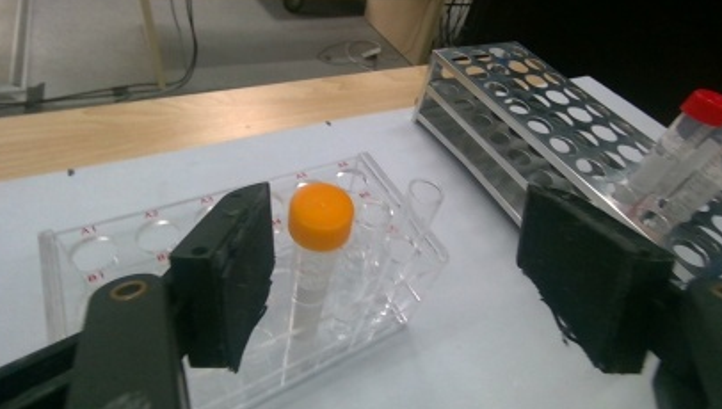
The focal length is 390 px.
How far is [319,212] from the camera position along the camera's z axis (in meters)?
0.12

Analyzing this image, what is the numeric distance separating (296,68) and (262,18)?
0.53m

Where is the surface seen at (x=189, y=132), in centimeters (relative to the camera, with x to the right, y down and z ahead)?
(-15.3, -6.4, 34.3)

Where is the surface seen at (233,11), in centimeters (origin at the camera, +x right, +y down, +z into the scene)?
(-67.3, -102.2, 202.8)

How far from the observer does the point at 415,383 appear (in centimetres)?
21.2

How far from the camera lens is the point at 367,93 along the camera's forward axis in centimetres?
43.9

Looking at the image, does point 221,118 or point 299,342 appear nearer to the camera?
point 299,342

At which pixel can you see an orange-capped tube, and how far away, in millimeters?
(320, 216), 119 millimeters

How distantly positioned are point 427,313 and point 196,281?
0.20 m

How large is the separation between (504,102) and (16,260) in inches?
12.97

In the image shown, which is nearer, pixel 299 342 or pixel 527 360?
pixel 299 342

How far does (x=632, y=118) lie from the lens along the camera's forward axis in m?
0.46

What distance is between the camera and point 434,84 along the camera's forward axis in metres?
0.34

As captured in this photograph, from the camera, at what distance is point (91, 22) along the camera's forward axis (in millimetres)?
1734

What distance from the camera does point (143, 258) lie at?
15.5 centimetres

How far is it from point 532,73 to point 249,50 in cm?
170.9

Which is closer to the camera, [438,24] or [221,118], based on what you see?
[221,118]

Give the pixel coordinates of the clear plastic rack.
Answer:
[114, 258]

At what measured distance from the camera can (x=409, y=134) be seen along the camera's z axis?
0.36 metres
